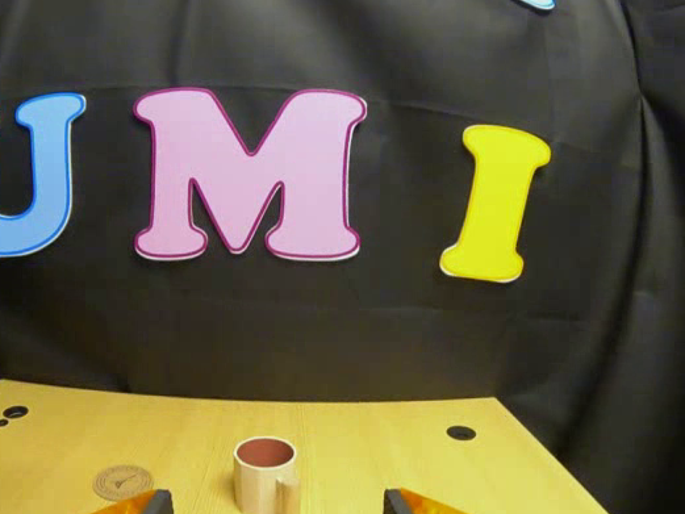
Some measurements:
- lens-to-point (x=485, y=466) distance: 56 cm
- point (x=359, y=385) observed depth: 77 cm
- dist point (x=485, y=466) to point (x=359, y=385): 30 cm
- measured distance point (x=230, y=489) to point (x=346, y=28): 81 cm
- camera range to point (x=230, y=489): 47 cm
